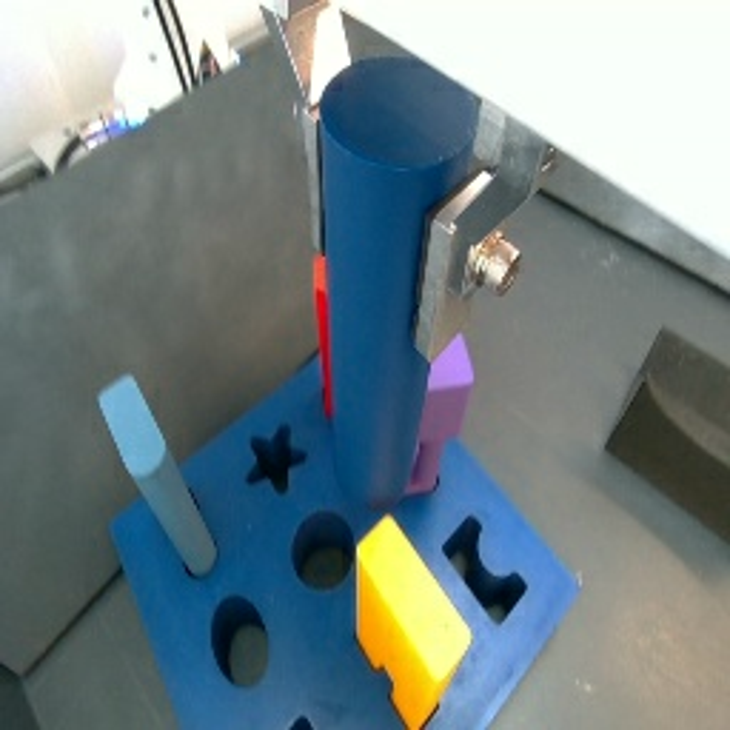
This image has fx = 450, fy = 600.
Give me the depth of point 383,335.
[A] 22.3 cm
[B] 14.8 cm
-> B
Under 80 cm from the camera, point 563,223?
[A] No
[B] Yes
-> B
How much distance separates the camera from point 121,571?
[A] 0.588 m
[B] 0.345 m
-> B
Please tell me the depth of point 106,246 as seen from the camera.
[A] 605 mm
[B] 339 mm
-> B
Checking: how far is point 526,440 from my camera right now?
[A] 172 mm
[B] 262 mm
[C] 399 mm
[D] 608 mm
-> C
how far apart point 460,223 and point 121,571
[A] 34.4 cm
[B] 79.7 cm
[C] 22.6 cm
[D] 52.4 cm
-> A
